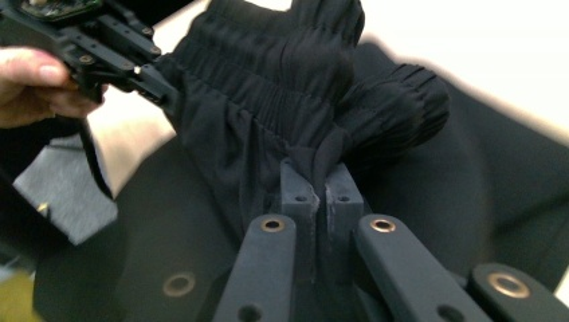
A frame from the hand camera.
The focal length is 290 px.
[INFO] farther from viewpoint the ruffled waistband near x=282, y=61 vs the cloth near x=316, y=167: the ruffled waistband
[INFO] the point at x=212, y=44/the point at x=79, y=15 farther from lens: the point at x=79, y=15
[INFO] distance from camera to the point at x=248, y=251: 0.060 m
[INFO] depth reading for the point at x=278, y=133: 0.123 m
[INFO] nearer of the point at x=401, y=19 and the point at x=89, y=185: the point at x=401, y=19
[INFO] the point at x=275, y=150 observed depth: 0.125 m
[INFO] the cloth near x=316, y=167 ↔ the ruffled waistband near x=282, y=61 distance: 0.050 m
